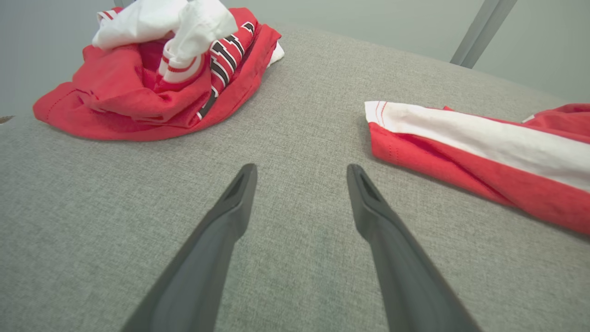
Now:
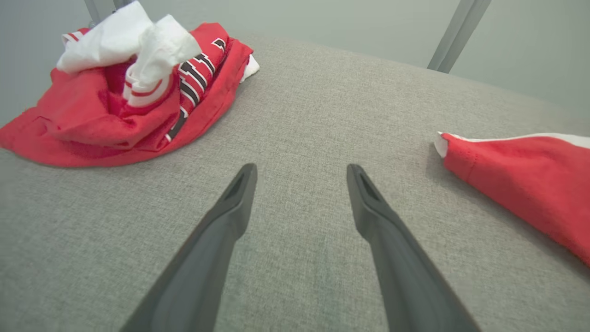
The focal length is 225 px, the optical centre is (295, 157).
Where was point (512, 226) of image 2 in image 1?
[541, 220]
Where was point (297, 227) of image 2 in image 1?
[326, 208]
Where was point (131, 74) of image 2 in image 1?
[169, 49]
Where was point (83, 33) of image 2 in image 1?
[117, 11]
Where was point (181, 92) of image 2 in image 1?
[212, 72]
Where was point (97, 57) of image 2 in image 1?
[134, 32]
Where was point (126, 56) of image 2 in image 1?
[163, 32]
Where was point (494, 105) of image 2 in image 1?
[522, 102]
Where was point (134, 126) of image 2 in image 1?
[169, 101]
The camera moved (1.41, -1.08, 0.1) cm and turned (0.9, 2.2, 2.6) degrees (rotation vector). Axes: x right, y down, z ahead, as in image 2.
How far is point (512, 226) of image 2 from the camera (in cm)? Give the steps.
In image 1: (541, 220)
Lens distortion: too large to triangulate
Depth ≈ 15.7 cm
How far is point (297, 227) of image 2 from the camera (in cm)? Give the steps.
In image 1: (326, 208)
Lens distortion: small
Without the rotation = (326, 208) rotated by (-0.9, -2.2, -2.6) degrees = (320, 210)
Parallax in x = 320 - 297 = 23 px
Pixels from centre = 320 - 295 = 25 px
Depth = (focal length * move right - pixels from centre * move ahead) / parallax = (225 * 1.41 - 25 * 0.1) / 23 = (317.25 - 2.5) / 23 = 314.75 / 23 = 13.7 cm
